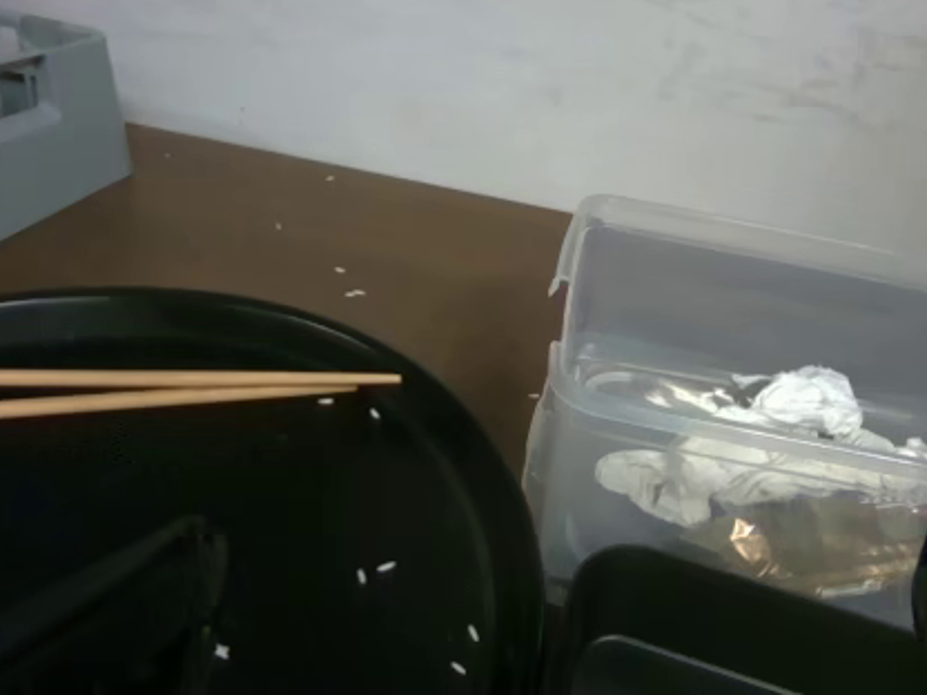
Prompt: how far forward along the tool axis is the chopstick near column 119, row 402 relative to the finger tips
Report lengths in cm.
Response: 21.1 cm

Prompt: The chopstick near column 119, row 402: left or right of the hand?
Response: Left

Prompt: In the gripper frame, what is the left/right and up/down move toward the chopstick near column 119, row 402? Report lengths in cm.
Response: Left 21.1 cm, down 11.5 cm

